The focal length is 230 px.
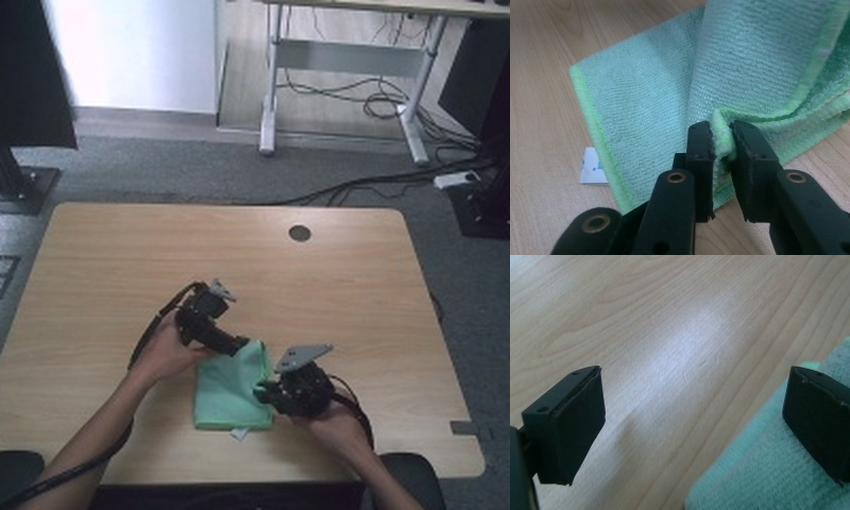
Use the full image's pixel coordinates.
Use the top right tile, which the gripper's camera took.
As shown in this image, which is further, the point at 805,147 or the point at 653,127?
the point at 653,127

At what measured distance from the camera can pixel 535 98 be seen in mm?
170

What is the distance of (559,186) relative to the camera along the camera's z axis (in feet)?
0.442

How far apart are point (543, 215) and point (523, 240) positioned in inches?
0.55

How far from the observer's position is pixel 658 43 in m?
0.163

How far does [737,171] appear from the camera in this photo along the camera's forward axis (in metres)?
0.085

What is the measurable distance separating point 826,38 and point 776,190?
57 mm

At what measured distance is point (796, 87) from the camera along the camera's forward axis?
0.091 m

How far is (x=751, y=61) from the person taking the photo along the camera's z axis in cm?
9.4

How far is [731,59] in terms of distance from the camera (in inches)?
3.80

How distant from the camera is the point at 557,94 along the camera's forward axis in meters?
0.168

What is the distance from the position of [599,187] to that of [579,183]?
0.013 meters

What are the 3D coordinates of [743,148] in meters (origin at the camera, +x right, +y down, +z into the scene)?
(0.023, 0.007, 0.080)

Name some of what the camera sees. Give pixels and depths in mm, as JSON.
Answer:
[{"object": "white label", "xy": [592, 165], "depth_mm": 136}, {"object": "cloth", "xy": [752, 68], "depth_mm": 94}]

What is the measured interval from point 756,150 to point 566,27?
197 millimetres

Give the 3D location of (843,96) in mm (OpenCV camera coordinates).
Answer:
(71, -14, 94)

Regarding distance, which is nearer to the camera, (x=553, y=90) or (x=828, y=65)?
(x=828, y=65)

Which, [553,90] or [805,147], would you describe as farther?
[553,90]
